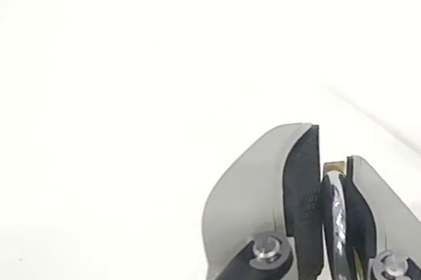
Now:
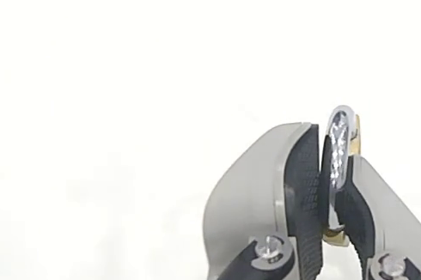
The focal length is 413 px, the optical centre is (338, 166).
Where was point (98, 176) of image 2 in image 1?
[200, 106]
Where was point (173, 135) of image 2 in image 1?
[272, 58]
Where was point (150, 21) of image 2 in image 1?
out of view
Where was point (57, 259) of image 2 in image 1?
[169, 190]
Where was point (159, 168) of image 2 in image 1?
[259, 95]
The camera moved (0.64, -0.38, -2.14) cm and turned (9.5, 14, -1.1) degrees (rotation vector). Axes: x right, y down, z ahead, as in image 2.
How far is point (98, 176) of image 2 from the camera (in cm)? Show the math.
Same point in image 1: (200, 106)
Lens distortion: too large to triangulate
Depth ≈ 18.4 cm
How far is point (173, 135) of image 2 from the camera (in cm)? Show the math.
Same point in image 1: (272, 58)
Lens distortion: small
With the camera's turn undone = (272, 58) rotated by (-9.5, -14, 1.1) degrees = (167, 122)
Parallax in y = 122 − 135 = -13 px
Pixels from centre = 122 − 166 = -44 px
Depth = (focal length × move down − pixels from centre × move ahead) ÷ parallax = (413 × (-0.38) − (-44) × (-2.14)) ÷ (-13) = (-156.94 − 94.16) ÷ (-13) = -251.1 ÷ (-13) = 19.3 cm
